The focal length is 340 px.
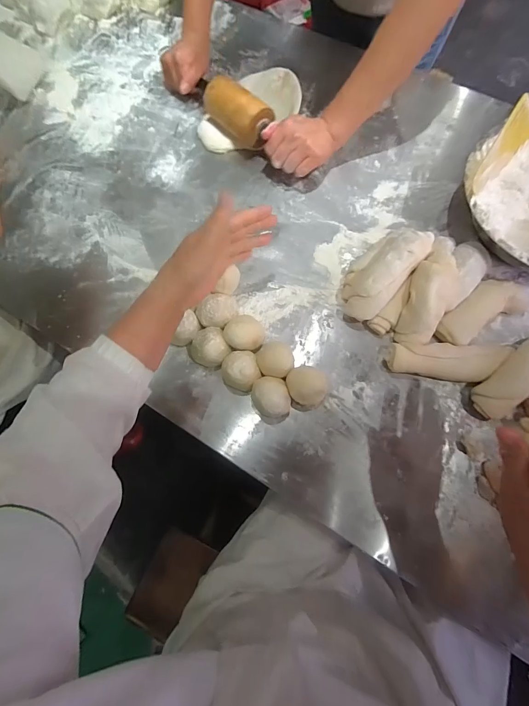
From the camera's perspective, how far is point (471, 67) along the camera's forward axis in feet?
5.756

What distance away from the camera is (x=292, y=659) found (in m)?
0.297

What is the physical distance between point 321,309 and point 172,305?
0.252 metres

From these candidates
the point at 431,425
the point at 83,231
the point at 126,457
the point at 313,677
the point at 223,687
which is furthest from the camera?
the point at 126,457

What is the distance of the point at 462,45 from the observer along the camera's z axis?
183.6 cm

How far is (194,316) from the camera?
504mm

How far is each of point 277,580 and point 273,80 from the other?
33.73 inches

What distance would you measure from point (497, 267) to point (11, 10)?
117.1cm

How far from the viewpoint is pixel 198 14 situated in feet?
2.009

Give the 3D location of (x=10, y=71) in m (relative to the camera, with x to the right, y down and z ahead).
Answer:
(-0.476, -0.528, 0.641)

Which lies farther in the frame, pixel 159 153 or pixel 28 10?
pixel 28 10

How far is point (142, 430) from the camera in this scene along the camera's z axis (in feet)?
4.310

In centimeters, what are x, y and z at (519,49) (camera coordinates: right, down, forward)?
(132.6, -157.5, 177.6)

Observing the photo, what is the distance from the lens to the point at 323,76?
26.58 inches

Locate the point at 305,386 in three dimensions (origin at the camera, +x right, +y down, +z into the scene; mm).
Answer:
(56, 46, 468)

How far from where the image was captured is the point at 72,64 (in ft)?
2.357

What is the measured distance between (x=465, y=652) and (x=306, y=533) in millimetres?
245

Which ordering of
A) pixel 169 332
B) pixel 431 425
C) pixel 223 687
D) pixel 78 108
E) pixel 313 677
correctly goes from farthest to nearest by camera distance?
1. pixel 78 108
2. pixel 431 425
3. pixel 169 332
4. pixel 313 677
5. pixel 223 687

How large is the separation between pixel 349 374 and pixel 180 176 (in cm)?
46.8

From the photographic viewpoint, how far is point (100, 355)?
1.115 ft

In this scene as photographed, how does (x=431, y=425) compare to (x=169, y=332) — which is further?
(x=431, y=425)

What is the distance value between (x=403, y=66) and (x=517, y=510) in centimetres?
59.2

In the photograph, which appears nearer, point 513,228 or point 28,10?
point 513,228
